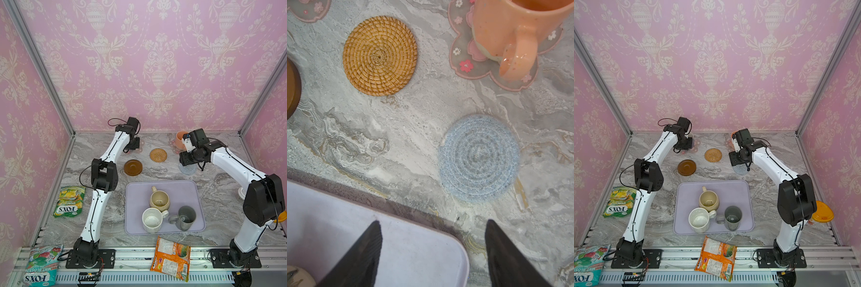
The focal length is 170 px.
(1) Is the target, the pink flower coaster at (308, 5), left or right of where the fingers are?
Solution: left
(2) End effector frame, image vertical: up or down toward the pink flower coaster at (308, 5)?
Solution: up
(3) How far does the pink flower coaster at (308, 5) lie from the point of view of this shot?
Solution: 0.251 m
